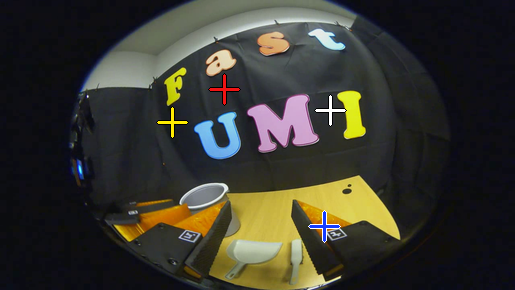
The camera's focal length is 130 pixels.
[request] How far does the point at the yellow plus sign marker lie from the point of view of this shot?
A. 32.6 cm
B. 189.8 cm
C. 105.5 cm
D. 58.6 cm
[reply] D
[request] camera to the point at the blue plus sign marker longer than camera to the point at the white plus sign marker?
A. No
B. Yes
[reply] A
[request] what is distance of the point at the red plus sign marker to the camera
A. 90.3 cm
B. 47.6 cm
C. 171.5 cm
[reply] B
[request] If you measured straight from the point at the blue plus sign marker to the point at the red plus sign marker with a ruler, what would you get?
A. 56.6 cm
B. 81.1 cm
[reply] A
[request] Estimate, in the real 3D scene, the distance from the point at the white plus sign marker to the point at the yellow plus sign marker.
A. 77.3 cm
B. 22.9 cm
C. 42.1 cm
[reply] A
